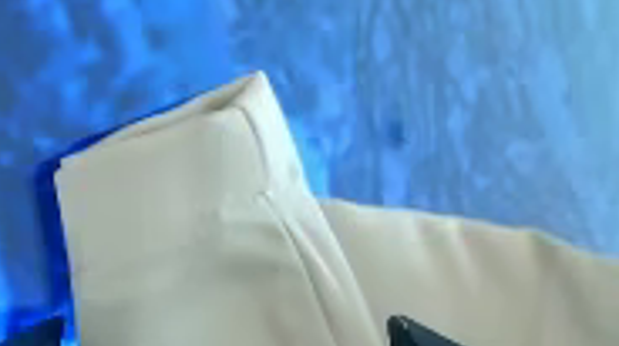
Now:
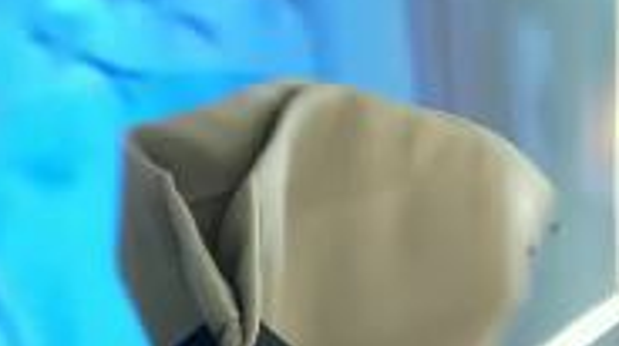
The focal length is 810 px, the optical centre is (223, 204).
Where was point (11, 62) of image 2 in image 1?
out of view
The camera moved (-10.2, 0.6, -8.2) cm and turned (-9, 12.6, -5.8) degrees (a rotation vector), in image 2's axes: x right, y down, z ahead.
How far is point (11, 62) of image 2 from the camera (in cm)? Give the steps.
Match in image 1: out of view, so can't triangulate
Depth ~ 21.7 cm
